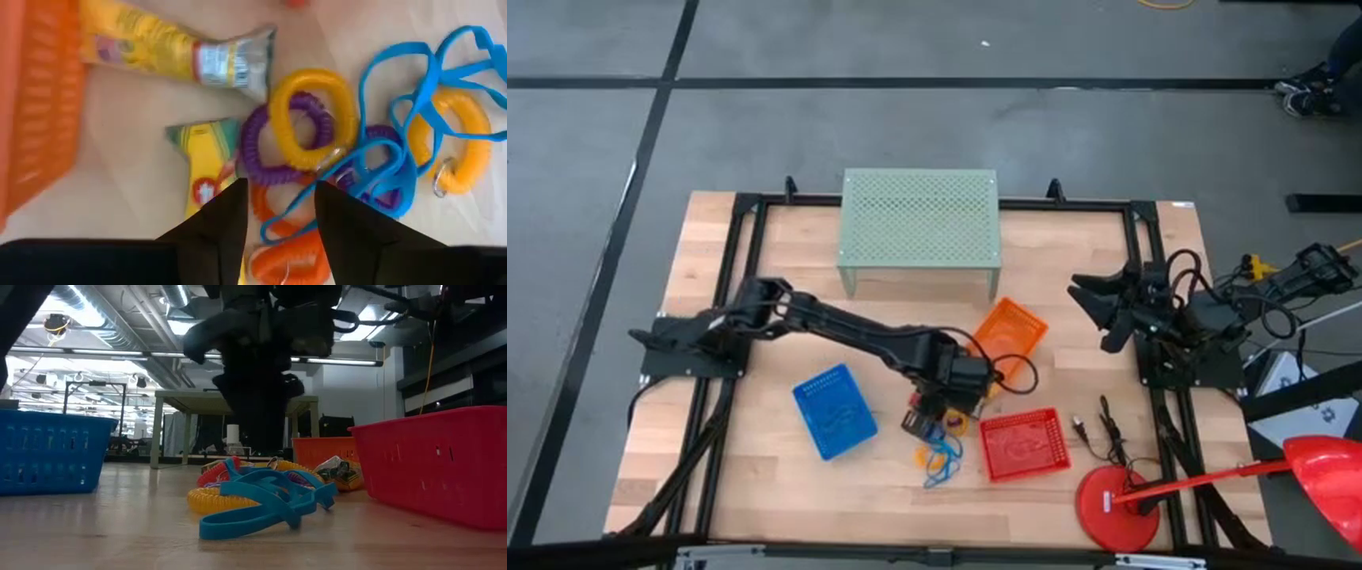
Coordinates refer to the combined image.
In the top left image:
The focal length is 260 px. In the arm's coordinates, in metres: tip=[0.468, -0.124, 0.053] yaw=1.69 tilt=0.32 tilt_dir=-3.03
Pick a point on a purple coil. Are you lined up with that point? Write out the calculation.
Purple coil: at (269, 146)
Where the gripper would land: (271, 173)
Offset right in the picture ≈ -0.002 m
Offset up in the picture ≈ 0.018 m
Picture right, in the arm's axes = (cos(yaw), sin(yaw)) = (cos(1.69), sin(1.69)) = (-0.119, 0.993)
Picture up, in the arm's axes = (-sin(yaw), cos(yaw)) = (-0.993, -0.119)
Move = offset right × picture right + offset up × picture up = -0.002 × (-0.119, 0.993) + 0.018 × (-0.993, -0.119) = (-0.018, -0.004) m
Target = tip + move = (0.468, -0.124) + (-0.018, -0.004) = (0.450, -0.128) m
Distance to move = √((-0.018)² + (-0.004)²) = 0.018 m
Lined up (within 0.02 m)? 0.018 < 0.02, so yes
